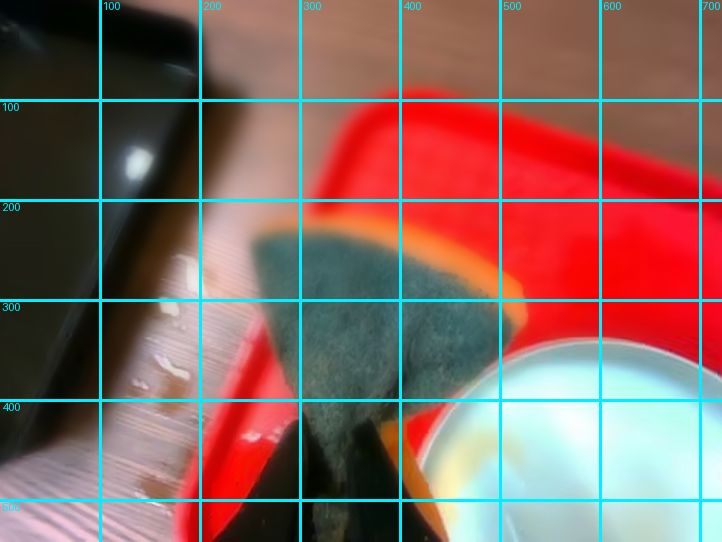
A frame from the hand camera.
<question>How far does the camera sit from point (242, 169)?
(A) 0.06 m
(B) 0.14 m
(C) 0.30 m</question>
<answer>(C)</answer>
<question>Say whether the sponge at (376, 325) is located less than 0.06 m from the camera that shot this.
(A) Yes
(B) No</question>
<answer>(B)</answer>
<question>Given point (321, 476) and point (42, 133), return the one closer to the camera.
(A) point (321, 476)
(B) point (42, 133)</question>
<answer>(A)</answer>
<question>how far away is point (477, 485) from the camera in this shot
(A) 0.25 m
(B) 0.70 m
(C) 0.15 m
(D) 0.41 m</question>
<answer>(A)</answer>
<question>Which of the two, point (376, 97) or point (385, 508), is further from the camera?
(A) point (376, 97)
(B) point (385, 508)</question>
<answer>(A)</answer>
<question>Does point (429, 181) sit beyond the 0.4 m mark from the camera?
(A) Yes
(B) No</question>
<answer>(B)</answer>
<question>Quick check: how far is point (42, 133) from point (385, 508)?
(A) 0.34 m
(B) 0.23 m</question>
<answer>(A)</answer>
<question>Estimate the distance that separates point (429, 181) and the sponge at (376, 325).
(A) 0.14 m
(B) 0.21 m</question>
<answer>(B)</answer>
